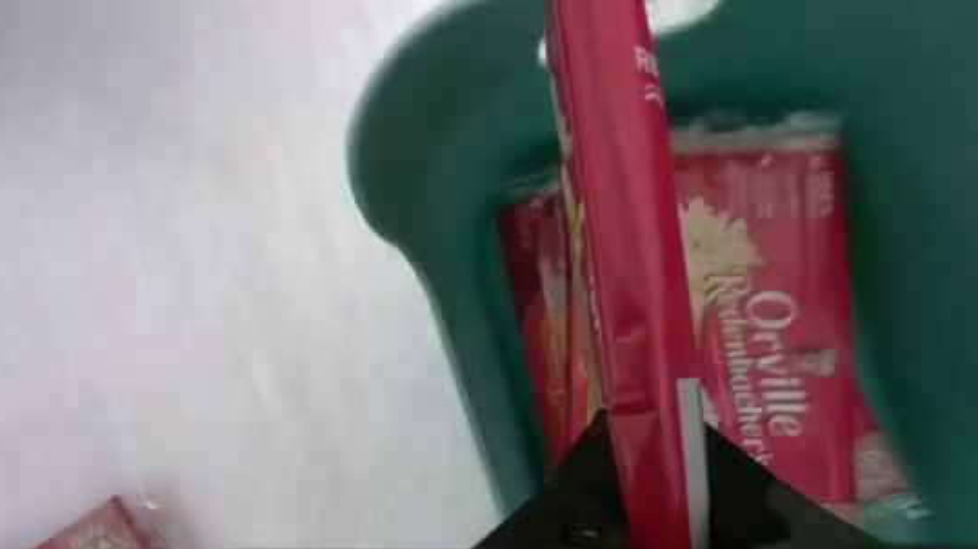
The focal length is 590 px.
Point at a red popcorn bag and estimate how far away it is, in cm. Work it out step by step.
Pixel: (611, 106)
Edges: (594, 330), (689, 317)
Span in pixels = √((689 - 594)² + (330 - 317)²) = 96 px
Real span ≈ 1.1 cm
Depth = focal length × real span / span in pixels = 590 × 1.1 / 96 = 6.8 cm
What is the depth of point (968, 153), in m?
0.170
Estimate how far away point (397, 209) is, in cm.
17.4
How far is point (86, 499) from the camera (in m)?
0.264
